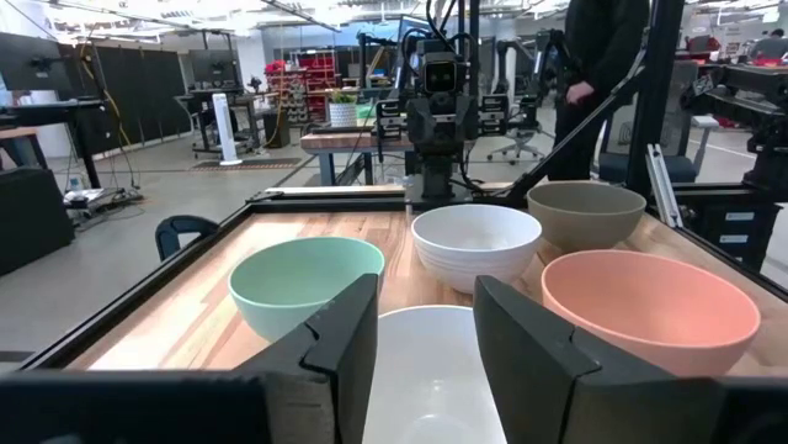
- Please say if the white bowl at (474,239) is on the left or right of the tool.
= right
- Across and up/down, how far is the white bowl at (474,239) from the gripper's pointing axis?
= 3.6 inches to the right, 5.6 inches down
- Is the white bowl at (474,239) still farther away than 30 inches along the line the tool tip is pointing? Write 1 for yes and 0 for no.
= 0
